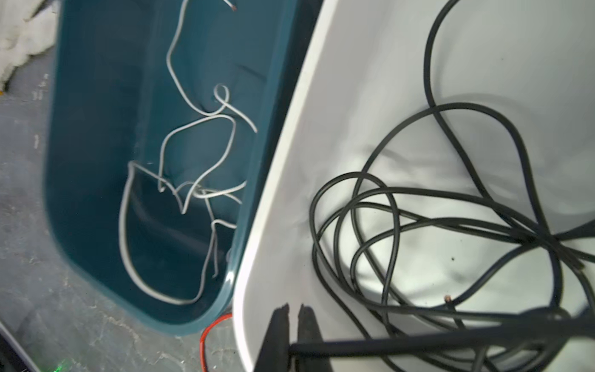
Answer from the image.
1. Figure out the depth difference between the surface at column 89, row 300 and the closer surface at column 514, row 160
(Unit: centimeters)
15.1
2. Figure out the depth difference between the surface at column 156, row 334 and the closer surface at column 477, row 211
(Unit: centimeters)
10.8
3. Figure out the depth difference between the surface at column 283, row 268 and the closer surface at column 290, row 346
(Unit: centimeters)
8.5
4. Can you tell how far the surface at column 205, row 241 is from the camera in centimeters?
22.1
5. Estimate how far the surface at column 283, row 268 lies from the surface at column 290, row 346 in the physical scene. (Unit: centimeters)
8.5
